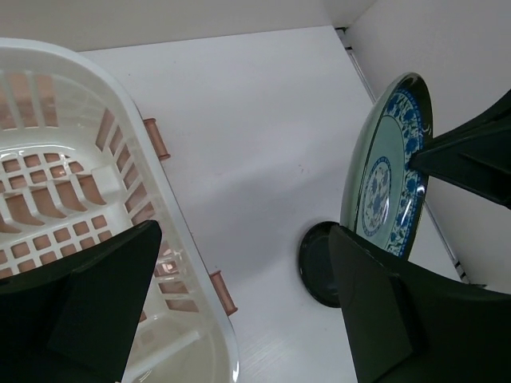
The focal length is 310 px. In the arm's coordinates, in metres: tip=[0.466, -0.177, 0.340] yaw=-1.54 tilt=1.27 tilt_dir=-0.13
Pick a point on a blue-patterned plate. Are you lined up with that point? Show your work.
Blue-patterned plate: pixel (384, 191)
Where the gripper would land if lowered straight down: (142, 279)
Error right in the picture ≈ 0.114 m
Error up in the picture ≈ 0.042 m
Picture right, in the arm's axes = (cos(yaw), sin(yaw)) = (cos(-1.54), sin(-1.54)) = (0.031, -1.000)
Picture up, in the arm's axes = (-sin(yaw), cos(yaw)) = (1.000, 0.031)
Move = error right · picture right + error up · picture up = 0.114 · (0.031, -1.000) + 0.042 · (1.000, 0.031) = (0.046, -0.113) m
New position = tip + move = (0.466, -0.177) + (0.046, -0.113) = (0.512, -0.290) m
Length of the move = √(0.046² + (-0.113)²) = 0.122 m
Lined up (within 0.02 m)? 0.122 ≥ 0.02, so no
